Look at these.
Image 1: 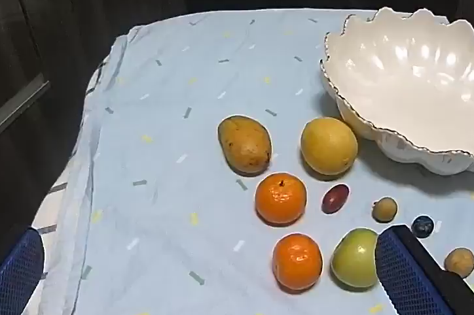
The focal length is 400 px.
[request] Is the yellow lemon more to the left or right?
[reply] right
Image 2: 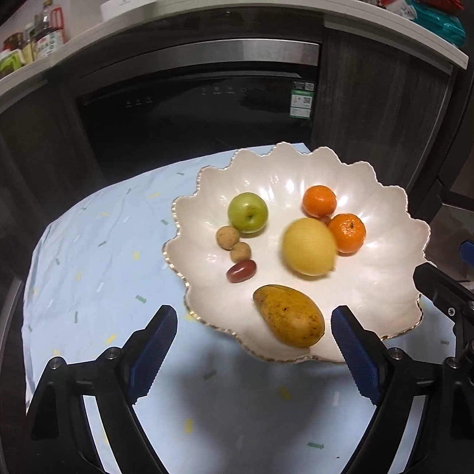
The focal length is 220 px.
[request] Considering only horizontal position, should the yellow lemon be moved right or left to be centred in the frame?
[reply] left
